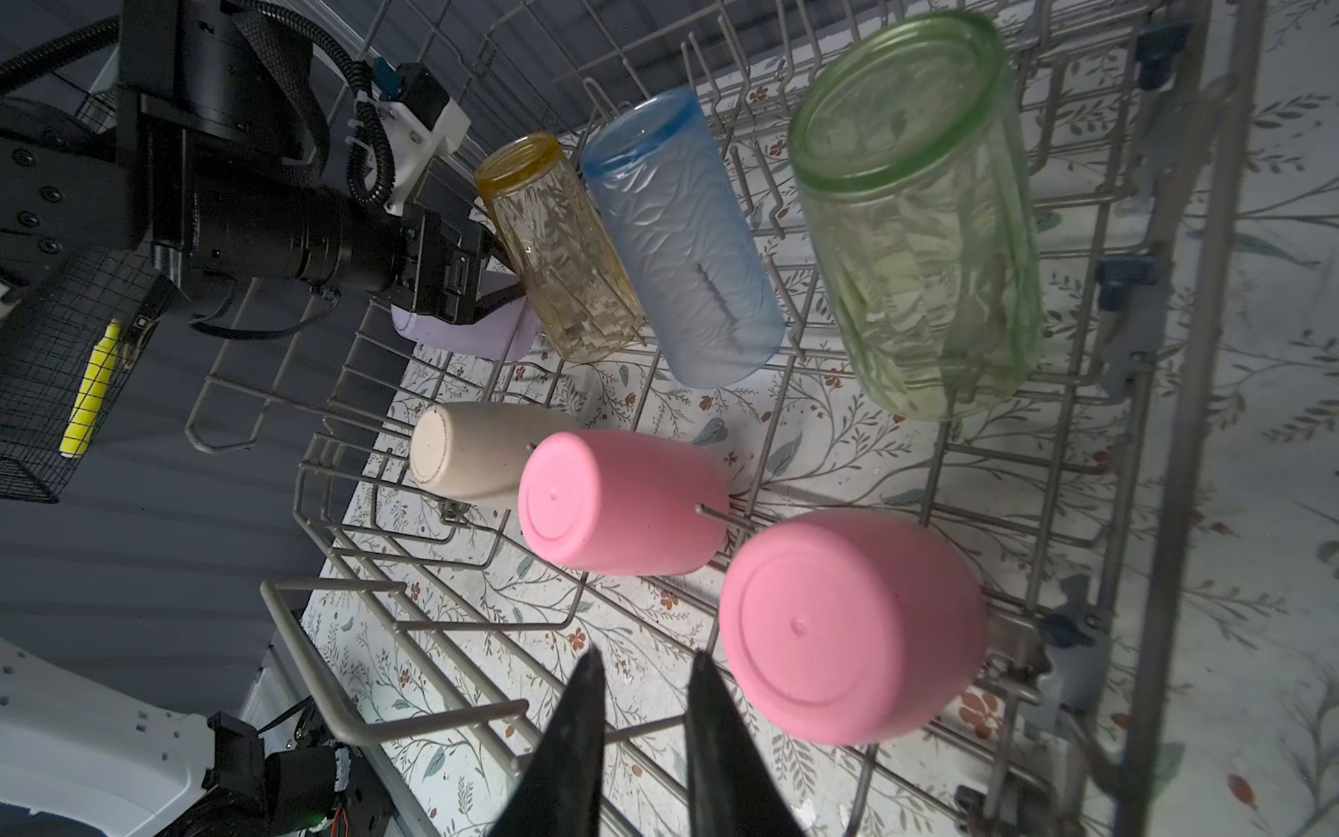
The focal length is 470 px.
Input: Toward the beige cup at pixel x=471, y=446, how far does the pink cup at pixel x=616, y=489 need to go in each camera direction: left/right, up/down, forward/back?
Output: left by 9 centimeters / up by 1 centimeter / forward by 7 centimeters
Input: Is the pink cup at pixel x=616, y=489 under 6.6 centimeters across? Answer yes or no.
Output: no
